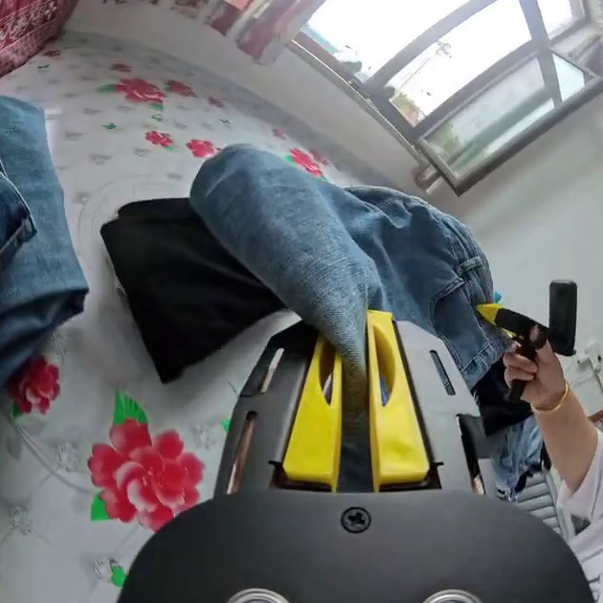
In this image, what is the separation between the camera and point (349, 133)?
53.67 inches

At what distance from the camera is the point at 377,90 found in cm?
135.8

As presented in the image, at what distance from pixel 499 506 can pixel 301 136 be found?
5.052ft

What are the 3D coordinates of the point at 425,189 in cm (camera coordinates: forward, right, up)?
(177.8, 89.8, 86.8)

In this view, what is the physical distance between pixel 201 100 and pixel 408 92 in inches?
53.76

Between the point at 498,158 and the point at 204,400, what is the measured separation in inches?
77.17

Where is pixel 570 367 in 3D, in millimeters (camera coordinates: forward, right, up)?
(1113, 1718, -426)

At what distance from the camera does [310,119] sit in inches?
48.93

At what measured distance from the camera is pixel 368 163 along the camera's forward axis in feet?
5.167

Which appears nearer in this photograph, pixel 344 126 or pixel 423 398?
pixel 423 398

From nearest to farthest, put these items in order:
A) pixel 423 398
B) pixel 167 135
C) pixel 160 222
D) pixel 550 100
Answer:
pixel 423 398
pixel 160 222
pixel 167 135
pixel 550 100

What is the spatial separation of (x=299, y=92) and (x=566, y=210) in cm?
185.8

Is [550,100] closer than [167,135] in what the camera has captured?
No

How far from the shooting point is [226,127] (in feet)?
2.864

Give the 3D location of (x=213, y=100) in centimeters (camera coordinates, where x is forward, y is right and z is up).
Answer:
(93.3, -40.8, 82.5)

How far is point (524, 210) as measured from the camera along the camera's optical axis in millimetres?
1421

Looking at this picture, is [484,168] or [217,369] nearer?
[217,369]

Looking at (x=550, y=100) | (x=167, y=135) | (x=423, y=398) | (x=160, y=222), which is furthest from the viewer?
(x=550, y=100)

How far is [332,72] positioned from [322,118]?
261mm

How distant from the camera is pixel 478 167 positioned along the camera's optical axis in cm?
136.5

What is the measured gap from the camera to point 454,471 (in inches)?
2.05

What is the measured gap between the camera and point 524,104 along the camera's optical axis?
1161mm

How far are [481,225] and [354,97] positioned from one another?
1.315 m
